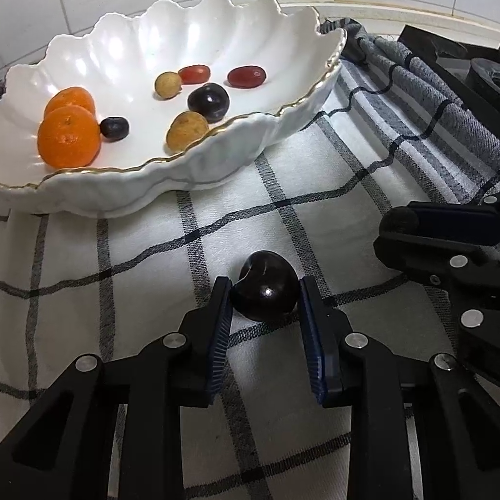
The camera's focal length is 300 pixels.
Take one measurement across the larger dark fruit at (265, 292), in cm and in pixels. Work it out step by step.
Real span ≈ 2.8 cm
Opposite edges: (252, 319), (283, 258)
Span in pixels = sqrt((283 - 252)^2 + (319 - 258)^2) = 68 px
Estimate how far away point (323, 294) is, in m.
0.133
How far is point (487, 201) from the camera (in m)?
0.109
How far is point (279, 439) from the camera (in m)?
0.093
